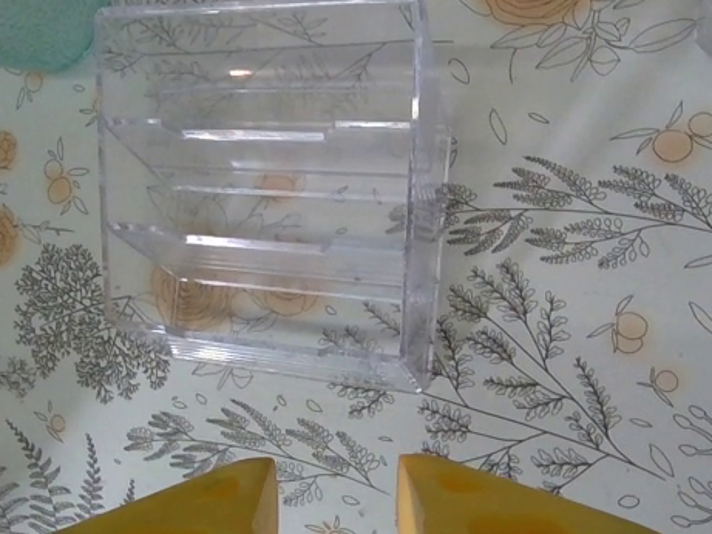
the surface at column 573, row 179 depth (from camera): 20.6 centimetres.
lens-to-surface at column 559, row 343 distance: 20.7 centimetres.
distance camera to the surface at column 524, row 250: 21.0 centimetres.
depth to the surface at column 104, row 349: 25.3 centimetres.
